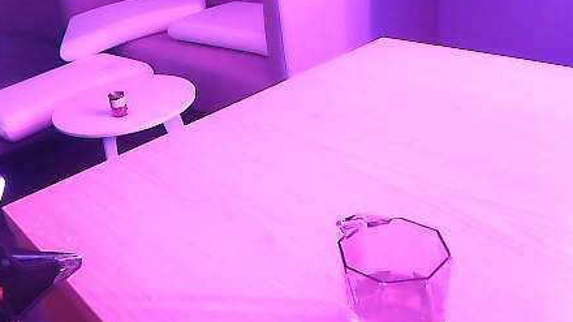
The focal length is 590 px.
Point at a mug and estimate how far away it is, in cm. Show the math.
Pixel: (395, 296)
Edges: (347, 294), (446, 294)
Span in the image = 446 - 347 = 99 px
Actual span ≈ 7.1 cm
Depth = focal length * actual span / span in the image = 590 * 7.1 / 99 = 42.3 cm
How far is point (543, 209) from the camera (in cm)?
62.5
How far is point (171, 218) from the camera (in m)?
0.725
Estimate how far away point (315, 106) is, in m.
0.951
